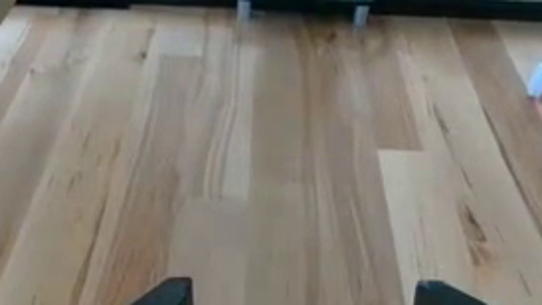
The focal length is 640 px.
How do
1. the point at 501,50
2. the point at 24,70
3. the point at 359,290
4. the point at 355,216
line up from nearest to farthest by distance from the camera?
1. the point at 359,290
2. the point at 355,216
3. the point at 24,70
4. the point at 501,50

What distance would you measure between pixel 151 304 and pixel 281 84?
424 millimetres

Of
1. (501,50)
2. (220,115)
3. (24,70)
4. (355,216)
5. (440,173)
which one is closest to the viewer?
(355,216)

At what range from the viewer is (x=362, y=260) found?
0.37 m

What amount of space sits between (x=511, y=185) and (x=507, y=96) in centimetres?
11.1

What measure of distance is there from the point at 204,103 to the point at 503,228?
8.95 inches

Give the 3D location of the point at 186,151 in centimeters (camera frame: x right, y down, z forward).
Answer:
(-5.7, 0.0, 43.7)

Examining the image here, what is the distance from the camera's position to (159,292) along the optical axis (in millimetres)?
98

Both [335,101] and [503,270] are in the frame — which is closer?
[503,270]

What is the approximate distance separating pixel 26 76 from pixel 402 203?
302 mm

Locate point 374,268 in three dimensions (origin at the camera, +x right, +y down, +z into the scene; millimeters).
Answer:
(59, 66, 365)

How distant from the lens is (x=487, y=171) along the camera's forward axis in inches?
17.26

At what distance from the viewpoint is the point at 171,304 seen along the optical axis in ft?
0.30

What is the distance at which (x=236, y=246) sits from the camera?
371 millimetres

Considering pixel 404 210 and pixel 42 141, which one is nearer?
pixel 404 210

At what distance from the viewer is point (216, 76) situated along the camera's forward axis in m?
0.51

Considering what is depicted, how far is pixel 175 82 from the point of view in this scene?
50.3 cm

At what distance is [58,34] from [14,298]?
284 mm

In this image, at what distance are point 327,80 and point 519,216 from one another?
18.6 cm

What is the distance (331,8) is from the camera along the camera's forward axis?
1.935 feet

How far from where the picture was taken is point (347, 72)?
528 mm

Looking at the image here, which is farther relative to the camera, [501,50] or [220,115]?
[501,50]

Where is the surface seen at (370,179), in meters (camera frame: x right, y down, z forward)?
(0.066, 0.018, 0.425)
